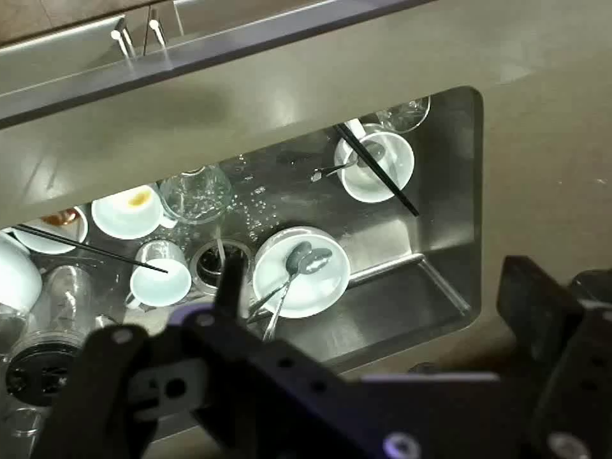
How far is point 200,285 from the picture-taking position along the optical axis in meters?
0.755

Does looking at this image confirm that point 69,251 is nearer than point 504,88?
No

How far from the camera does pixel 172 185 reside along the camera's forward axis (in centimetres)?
65.4

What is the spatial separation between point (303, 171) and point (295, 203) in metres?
0.054

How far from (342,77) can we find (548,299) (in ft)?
1.151

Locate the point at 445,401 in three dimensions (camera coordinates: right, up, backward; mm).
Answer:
(27, -33, -91)

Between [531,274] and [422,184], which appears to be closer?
[531,274]

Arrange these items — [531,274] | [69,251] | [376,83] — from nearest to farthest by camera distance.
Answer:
[531,274]
[376,83]
[69,251]

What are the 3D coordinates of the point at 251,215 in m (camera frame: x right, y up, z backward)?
(-0.083, 0.022, -0.707)

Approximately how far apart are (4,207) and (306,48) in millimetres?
324

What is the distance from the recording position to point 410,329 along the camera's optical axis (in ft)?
2.368

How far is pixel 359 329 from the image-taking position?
74.0cm

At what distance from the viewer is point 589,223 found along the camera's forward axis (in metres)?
0.624

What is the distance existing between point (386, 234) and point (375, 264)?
61mm

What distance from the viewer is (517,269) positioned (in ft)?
0.502

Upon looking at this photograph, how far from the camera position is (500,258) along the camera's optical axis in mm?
622

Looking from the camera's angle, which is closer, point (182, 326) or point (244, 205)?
point (182, 326)

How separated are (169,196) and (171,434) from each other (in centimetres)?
36.4

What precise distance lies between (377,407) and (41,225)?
694 millimetres

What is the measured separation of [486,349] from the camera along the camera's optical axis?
736 millimetres

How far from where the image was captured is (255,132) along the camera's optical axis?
1.491 ft

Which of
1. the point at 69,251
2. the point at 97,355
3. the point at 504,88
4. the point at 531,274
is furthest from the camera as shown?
the point at 69,251

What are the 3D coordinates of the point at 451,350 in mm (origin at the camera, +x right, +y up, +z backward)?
(221, -185, -719)
